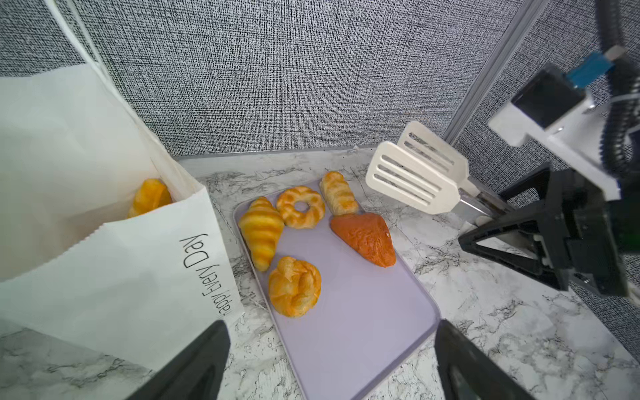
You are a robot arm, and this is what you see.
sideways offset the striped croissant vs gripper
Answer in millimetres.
Left: 120 mm

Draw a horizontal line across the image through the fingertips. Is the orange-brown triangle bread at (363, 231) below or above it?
Above

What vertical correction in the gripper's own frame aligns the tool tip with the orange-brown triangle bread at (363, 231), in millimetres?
Down: 152 mm

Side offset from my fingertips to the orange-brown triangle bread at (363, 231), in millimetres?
Right: 71 mm

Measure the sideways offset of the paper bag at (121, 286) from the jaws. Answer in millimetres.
Left: 150 mm

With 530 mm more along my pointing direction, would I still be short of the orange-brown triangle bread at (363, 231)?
No

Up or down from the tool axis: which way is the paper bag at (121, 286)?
Down

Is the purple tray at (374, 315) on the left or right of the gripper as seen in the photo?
Right

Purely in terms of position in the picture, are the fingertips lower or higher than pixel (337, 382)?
Higher

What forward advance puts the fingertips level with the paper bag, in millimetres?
Approx. 60 mm

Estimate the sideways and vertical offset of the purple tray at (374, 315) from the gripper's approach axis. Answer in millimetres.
Right: 81 mm; down: 248 mm

